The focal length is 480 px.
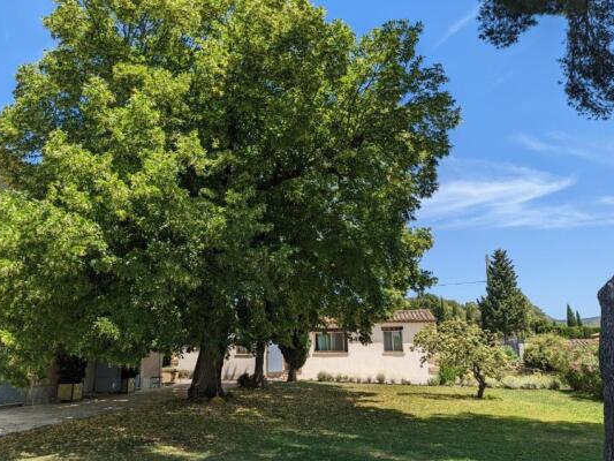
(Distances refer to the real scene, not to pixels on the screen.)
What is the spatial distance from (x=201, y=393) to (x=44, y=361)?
9267 mm

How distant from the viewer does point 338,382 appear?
3043 centimetres

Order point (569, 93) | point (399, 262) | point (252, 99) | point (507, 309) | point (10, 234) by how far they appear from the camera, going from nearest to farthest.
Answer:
point (10, 234) → point (569, 93) → point (252, 99) → point (399, 262) → point (507, 309)

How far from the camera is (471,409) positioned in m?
17.0

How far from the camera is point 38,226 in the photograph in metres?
8.13

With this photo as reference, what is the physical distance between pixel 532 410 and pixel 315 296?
29.6 ft

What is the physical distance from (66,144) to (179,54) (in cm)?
417

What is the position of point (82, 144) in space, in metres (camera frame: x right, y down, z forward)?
(-4.84, -1.85, 10.18)

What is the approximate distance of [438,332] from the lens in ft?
75.1

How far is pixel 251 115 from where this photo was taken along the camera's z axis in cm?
1233

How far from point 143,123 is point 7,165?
5.35 metres

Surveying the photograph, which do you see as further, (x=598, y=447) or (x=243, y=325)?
(x=243, y=325)

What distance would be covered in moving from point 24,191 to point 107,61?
3804mm

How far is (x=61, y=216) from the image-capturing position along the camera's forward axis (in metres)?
8.23

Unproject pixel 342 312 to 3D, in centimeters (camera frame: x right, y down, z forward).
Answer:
(144, 333, 1922)

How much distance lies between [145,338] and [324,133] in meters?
6.91

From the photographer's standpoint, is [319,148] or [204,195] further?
[319,148]

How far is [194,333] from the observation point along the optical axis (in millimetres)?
11815

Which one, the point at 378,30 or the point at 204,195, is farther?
the point at 378,30

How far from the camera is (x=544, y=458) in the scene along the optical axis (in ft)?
31.5

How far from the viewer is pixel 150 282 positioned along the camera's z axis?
852cm

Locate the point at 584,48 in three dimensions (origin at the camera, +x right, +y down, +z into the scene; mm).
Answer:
(5525, -3611, 9544)

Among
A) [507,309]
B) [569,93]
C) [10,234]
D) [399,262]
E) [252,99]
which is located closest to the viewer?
[10,234]
